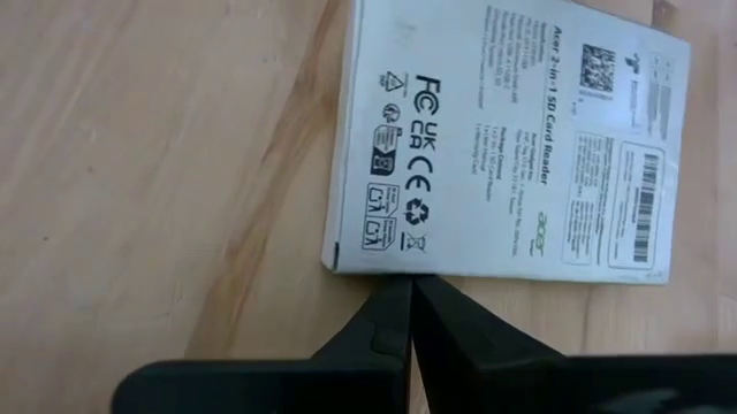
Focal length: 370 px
d(the surface at (605,139), the surface at (230,130)) (inches): 4.1
nearest to cam (the surface at (605,139)|the surface at (562,365)): surface at (562,365)
measured depth of the surface at (206,212) (inches): 3.8
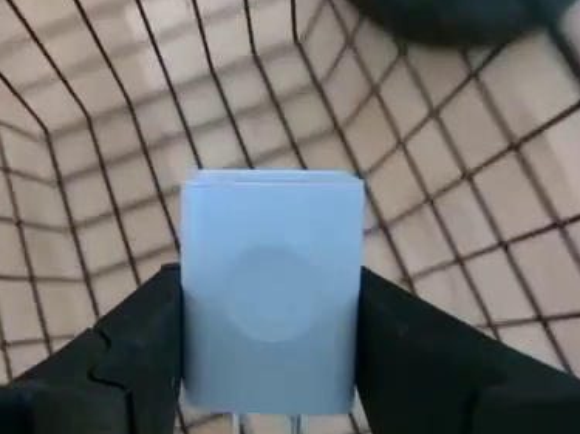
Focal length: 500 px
d(the surface at (161,397), the surface at (208,31)) (inches): 9.7
nearest to cam (the surface at (528,17)|the surface at (217,207)): surface at (217,207)
measured depth of the surface at (430,17) (inches): 10.2
